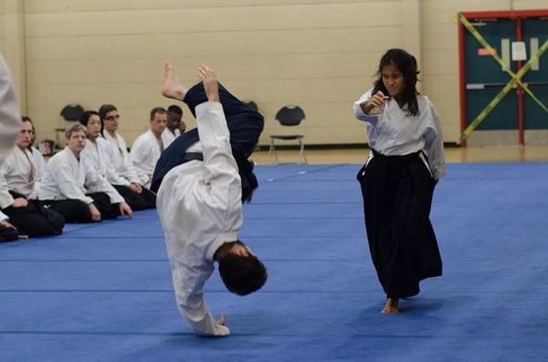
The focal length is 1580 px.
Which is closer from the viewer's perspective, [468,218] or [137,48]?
[468,218]

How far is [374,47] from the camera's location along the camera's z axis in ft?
98.4

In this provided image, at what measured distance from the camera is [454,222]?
46.8 feet

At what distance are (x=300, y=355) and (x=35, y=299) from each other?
2660 millimetres

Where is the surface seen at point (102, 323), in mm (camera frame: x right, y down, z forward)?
(-892, 740, 8234)

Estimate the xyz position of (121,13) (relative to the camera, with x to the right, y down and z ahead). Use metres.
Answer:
(-3.00, -3.30, 31.16)

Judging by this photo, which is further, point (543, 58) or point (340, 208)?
point (543, 58)

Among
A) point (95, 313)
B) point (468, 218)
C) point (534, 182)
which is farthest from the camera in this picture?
point (534, 182)

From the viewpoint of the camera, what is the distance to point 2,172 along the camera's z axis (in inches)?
548

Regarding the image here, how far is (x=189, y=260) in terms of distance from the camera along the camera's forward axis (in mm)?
7477

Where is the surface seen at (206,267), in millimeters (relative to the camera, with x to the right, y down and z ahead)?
(-318, 409, 7483)

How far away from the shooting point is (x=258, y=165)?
26548 millimetres

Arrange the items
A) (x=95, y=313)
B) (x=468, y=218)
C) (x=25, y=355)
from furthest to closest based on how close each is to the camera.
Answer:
(x=468, y=218) > (x=95, y=313) > (x=25, y=355)

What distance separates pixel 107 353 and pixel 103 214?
28.1 feet

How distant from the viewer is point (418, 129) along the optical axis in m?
8.80

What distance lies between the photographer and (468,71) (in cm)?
2991

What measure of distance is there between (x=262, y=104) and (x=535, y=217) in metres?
16.3

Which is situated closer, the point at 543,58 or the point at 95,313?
the point at 95,313

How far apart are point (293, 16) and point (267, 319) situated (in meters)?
22.2

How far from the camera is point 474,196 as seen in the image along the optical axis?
57.4 ft

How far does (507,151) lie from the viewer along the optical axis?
28.4 meters

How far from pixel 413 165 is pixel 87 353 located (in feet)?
8.01

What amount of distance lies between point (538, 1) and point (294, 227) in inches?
626
